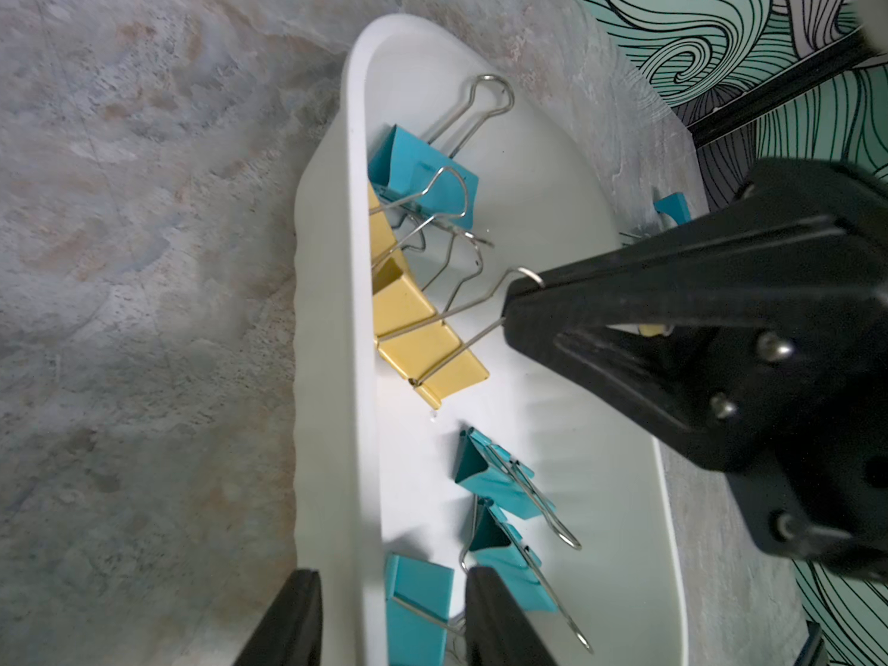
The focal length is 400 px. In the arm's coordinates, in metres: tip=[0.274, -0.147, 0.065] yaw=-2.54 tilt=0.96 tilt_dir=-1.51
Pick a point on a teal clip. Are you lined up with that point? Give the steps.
Teal clip: pixel (420, 615)
Where the gripper would land if lowered vertically: (302, 561)
Offset right in the image ≈ 0.038 m
Offset up in the image ≈ -0.017 m
Image right, in the arm's axes = (cos(yaw), sin(yaw)) = (cos(-2.54), sin(-2.54)) = (-0.824, -0.566)
Image up, in the arm's axes = (-sin(yaw), cos(yaw)) = (0.566, -0.824)
Move = offset right * image right + offset up * image up = 0.038 * (-0.824, -0.566) + (-0.017) * (0.566, -0.824) = (-0.041, -0.007) m
New position = tip + move = (0.274, -0.147) + (-0.041, -0.007) = (0.233, -0.154) m
Distance to move = sqrt((-0.041)^2 + (-0.007)^2) = 0.042 m
Lined up (within 0.02 m)? 0.042 >= 0.02, so no
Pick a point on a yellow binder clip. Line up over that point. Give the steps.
Yellow binder clip: pixel (438, 361)
Where the gripper would land if lowered vertically: (302, 561)
Offset right in the image ≈ 0.051 m
Offset up in the image ≈ 0.071 m
Image right, in the arm's axes = (cos(yaw), sin(yaw)) = (cos(-2.54), sin(-2.54)) = (-0.824, -0.566)
Image up, in the arm's axes = (-sin(yaw), cos(yaw)) = (0.566, -0.824)
Move = offset right * image right + offset up * image up = 0.051 * (-0.824, -0.566) + 0.071 * (0.566, -0.824) = (-0.002, -0.087) m
New position = tip + move = (0.274, -0.147) + (-0.002, -0.087) = (0.272, -0.234) m
Distance to move = sqrt((-0.002)^2 + (-0.087)^2) = 0.087 m
Lined up before the move (within 0.02 m)? 0.087 >= 0.02, so no
